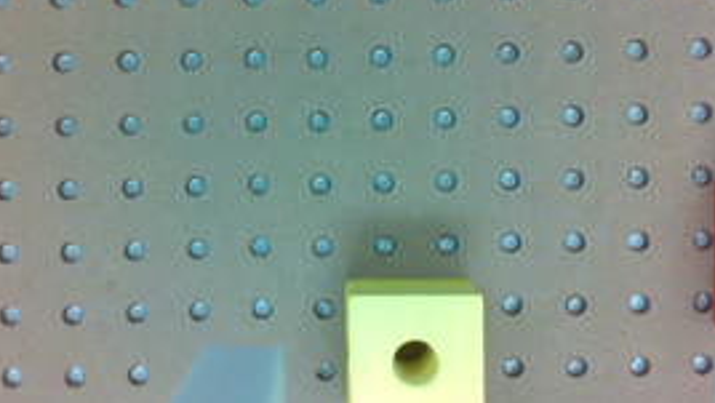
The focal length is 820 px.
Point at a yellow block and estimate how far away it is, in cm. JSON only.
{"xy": [414, 329], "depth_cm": 30.0}
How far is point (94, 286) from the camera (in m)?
0.330
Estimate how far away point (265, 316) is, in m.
0.332
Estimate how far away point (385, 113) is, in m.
0.329
